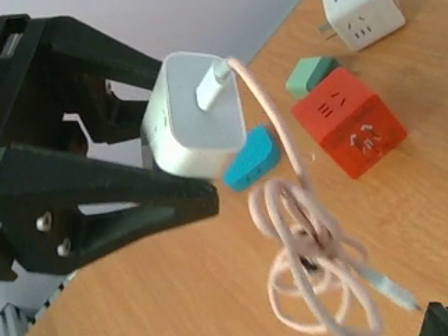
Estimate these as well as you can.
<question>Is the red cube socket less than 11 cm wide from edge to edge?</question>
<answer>yep</answer>
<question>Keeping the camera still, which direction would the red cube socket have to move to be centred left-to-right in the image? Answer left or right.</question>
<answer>left</answer>
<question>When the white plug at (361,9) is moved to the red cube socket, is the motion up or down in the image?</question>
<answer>down</answer>
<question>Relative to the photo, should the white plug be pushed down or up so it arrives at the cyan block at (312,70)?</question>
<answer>down</answer>
